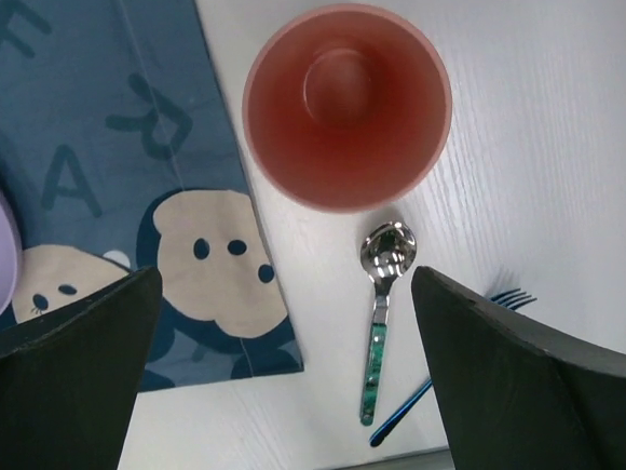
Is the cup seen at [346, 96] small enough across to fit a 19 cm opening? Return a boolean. True
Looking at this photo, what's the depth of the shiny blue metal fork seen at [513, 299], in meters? Roughly 0.34 m
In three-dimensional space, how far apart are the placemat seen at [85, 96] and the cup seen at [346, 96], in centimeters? Roughly 19 cm
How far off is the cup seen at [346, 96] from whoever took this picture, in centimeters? Roughly 30 cm
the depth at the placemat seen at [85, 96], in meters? Roughly 0.31 m
